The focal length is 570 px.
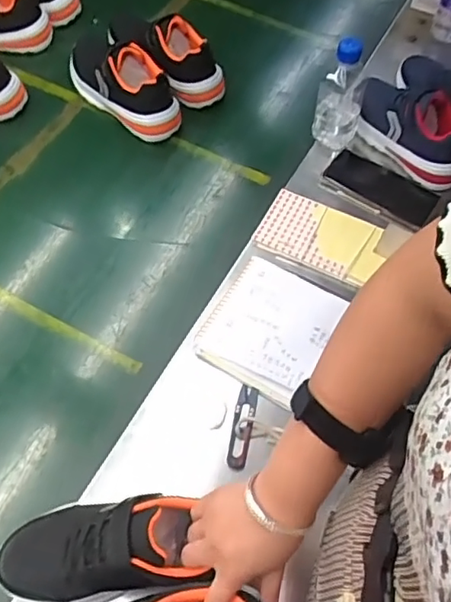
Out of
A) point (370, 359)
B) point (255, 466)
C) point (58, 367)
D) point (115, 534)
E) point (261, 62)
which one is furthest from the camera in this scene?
point (261, 62)

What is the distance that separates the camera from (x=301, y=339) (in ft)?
2.301

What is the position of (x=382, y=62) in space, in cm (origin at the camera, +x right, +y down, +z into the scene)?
(29.7, -45.1, 105.4)

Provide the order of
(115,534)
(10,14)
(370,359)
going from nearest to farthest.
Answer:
1. (370,359)
2. (115,534)
3. (10,14)

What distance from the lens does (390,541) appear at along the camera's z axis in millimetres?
354

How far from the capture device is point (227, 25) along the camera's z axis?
1.189m

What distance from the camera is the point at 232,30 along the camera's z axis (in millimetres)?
1207

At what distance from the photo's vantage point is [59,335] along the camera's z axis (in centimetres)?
74.4

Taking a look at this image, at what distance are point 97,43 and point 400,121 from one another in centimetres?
63.1

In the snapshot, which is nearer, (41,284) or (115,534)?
(115,534)

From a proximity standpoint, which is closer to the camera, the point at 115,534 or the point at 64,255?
the point at 115,534

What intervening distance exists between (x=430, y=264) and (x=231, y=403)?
356 millimetres

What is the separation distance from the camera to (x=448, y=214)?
1.204 feet

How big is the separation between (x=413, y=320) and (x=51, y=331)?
1.633ft

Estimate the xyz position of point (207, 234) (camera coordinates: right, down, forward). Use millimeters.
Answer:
(-26, -101, 863)

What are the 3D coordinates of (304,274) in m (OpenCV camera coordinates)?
(0.105, -0.035, 0.759)

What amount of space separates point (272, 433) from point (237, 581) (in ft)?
0.640

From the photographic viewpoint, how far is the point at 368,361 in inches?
16.26

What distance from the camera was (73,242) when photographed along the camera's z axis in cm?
78.5

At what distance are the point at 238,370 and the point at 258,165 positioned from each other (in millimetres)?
607

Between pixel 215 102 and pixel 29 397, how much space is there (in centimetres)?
58.0

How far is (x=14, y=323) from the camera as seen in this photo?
2.422 feet
